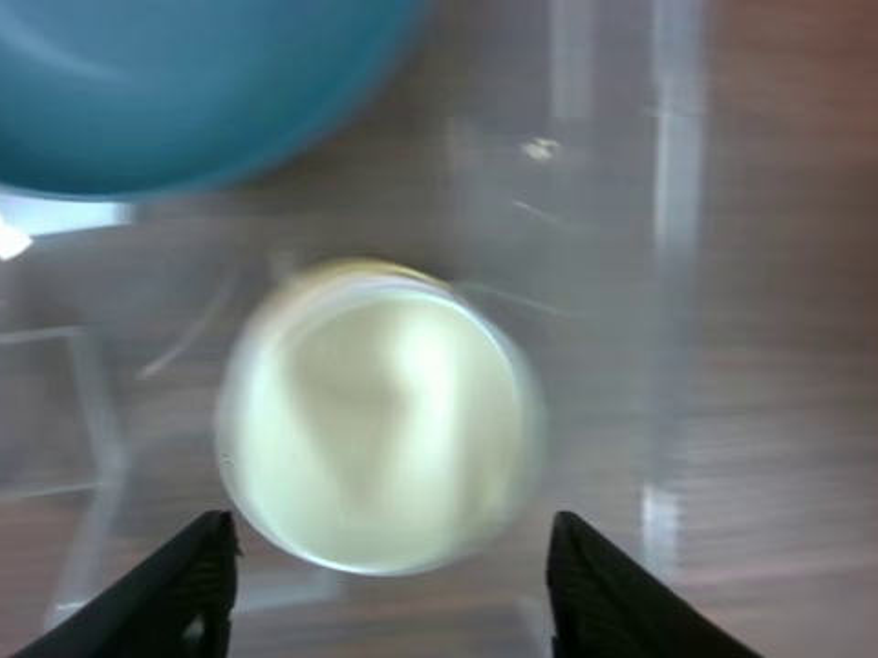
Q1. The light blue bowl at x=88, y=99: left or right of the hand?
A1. Left.

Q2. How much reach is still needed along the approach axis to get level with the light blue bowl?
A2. ~15.2 centimetres.

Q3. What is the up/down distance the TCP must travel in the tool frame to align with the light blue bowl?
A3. 5.4 centimetres up.

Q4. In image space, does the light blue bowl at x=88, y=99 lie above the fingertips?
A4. Yes.

